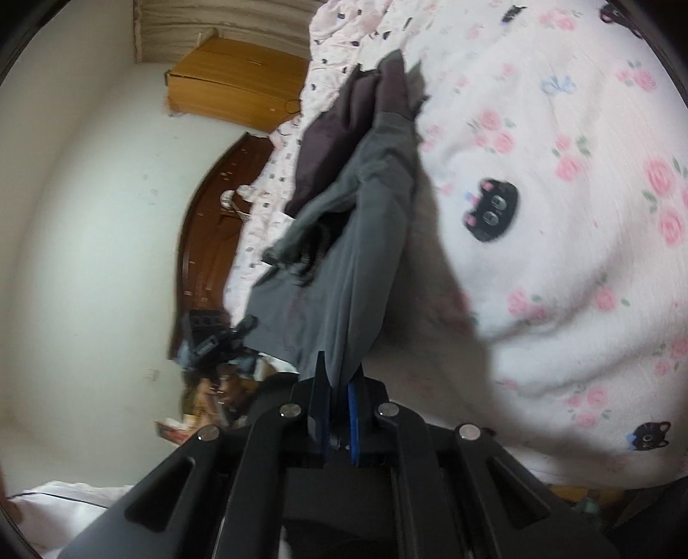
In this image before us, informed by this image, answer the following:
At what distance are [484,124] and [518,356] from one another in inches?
4.61

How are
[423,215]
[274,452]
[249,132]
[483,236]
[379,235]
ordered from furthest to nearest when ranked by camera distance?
1. [249,132]
2. [423,215]
3. [379,235]
4. [483,236]
5. [274,452]

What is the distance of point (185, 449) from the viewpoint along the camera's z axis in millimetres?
58

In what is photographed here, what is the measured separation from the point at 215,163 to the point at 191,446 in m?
2.078

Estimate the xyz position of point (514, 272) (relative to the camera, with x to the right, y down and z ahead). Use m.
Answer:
(0.073, -0.007, 0.092)

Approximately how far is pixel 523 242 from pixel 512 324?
34mm

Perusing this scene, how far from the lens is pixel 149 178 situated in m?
1.474

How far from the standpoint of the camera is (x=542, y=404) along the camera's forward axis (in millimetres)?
85

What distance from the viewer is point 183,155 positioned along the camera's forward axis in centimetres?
158.6

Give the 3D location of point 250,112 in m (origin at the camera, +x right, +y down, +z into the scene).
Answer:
(-0.659, -1.357, 1.609)

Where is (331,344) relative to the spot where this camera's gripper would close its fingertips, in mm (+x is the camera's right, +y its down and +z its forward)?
(-4, -12, -10)

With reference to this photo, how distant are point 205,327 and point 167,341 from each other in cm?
136.9

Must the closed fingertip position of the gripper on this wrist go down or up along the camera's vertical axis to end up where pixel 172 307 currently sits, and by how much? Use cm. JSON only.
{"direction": "down", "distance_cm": 7.2}

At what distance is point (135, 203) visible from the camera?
142.4 cm

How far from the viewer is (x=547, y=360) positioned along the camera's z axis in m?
0.081

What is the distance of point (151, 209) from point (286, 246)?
1841 millimetres

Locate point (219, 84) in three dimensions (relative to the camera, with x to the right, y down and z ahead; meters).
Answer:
(-0.828, -1.455, 1.315)

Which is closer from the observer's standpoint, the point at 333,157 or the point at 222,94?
the point at 333,157

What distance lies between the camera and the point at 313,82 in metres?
0.799

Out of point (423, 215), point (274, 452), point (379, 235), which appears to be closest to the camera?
point (274, 452)

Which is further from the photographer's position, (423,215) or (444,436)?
(423,215)

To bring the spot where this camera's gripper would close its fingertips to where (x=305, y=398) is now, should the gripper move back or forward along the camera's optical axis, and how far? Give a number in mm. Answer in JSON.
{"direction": "back", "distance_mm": 37}

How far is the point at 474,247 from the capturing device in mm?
111

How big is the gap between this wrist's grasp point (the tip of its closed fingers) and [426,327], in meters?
0.053

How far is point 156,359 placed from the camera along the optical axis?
142.2 centimetres

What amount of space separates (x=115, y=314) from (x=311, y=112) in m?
1.698

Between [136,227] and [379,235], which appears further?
[136,227]
